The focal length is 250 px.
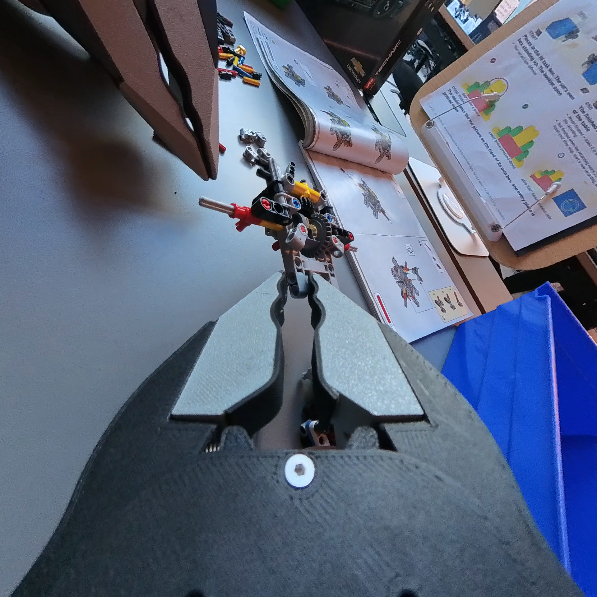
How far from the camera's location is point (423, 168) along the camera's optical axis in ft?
1.717

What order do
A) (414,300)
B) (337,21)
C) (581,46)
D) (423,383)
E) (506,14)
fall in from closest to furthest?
(423,383) < (414,300) < (581,46) < (337,21) < (506,14)

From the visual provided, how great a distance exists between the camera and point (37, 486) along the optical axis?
0.103 m

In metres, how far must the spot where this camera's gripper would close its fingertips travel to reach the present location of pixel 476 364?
0.209

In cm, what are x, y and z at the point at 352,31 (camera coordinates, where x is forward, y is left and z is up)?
(47.9, -10.3, 51.1)

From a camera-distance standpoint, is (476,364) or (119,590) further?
(476,364)

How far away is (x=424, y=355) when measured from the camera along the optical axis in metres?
0.275

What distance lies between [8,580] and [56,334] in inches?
3.65

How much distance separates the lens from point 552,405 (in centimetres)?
15.1

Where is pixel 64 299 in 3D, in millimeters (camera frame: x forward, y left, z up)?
(132, 123, -1)

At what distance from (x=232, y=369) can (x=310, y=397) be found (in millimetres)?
122

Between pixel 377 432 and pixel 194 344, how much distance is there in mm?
62

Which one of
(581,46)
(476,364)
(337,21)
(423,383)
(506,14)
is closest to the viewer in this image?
(423,383)

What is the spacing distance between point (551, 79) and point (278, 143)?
393mm

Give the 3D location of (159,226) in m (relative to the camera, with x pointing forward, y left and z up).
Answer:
(0.176, 0.098, 0.051)

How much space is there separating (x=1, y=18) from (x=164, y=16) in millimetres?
145

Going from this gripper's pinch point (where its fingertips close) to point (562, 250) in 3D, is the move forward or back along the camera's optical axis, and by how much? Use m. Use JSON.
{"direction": "forward", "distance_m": 0.188}

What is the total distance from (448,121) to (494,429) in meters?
0.437

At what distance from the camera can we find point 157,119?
0.502ft

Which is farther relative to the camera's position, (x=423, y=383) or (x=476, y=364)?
(x=476, y=364)

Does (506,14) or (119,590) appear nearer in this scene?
(119,590)

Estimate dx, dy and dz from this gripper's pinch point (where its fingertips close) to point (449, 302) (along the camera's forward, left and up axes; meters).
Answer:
(0.189, -0.206, -0.019)

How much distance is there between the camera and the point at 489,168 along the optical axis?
36.9 centimetres

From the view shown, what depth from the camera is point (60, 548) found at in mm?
43

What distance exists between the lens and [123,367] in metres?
0.134

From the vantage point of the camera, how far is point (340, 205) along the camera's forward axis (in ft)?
0.976

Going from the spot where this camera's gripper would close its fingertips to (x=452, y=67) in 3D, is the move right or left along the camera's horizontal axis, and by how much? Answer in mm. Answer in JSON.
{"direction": "right", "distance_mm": 243}
